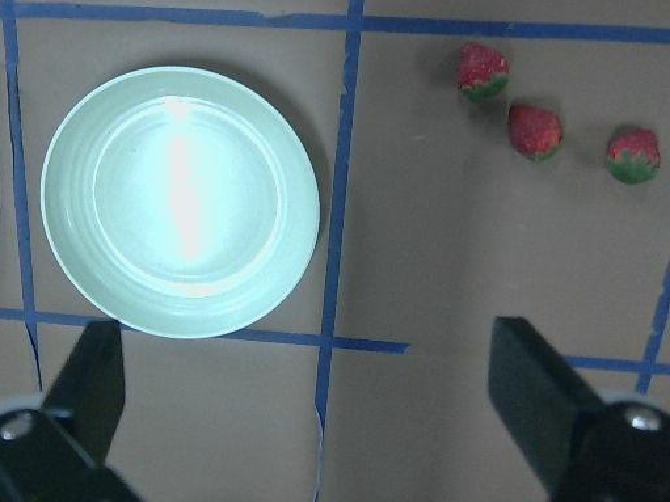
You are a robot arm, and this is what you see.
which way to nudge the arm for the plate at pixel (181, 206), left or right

left

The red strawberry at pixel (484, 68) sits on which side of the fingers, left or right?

right

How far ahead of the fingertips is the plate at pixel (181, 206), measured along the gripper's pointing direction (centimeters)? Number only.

28.1

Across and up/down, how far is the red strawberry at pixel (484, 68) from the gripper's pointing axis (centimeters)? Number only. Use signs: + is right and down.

[12.1, -6.4]

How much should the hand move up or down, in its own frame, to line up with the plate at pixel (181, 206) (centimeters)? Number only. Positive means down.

3.5

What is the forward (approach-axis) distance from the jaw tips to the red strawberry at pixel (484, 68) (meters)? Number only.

0.239

